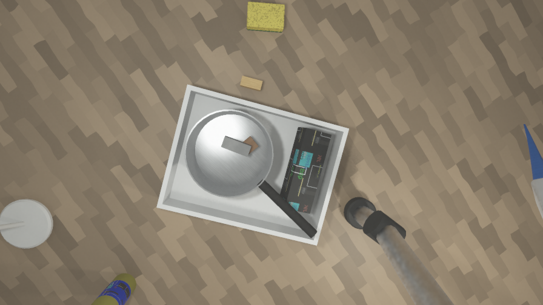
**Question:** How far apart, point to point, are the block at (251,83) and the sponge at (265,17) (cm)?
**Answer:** About 16.5 cm apart.

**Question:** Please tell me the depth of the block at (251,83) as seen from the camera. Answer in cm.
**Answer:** Roughly 82.1 cm from the viewpoint.

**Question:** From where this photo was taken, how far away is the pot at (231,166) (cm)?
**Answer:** Its depth is about 85.0 cm.

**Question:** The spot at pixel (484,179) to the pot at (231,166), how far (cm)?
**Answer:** My estimate is 70.1 cm.

